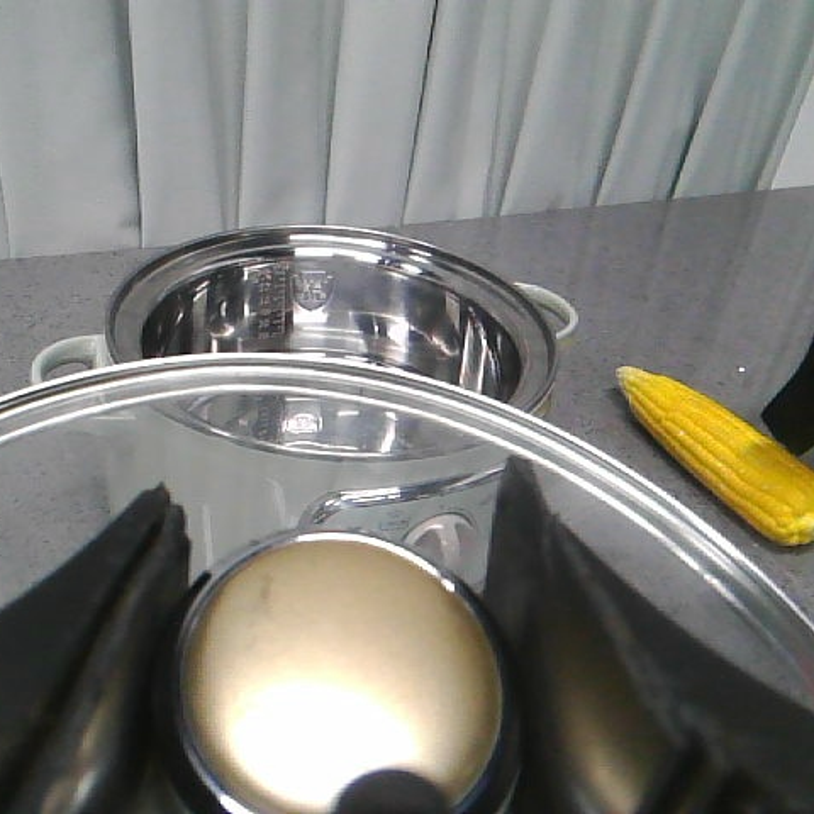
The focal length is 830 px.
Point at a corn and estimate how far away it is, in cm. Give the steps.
Position in the image: (748, 470)
Opposite edges: (699, 478), (744, 421)
Size in the image = √((744 − 699)² + (478 − 421)²) = 73 px
Physical size ≈ 4.9 cm
Distance = focal length × physical size ÷ size in the image = 830 × 4.9 ÷ 73 = 55.7 cm
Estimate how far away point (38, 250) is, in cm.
75.8
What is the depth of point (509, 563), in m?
0.11
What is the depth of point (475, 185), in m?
0.93
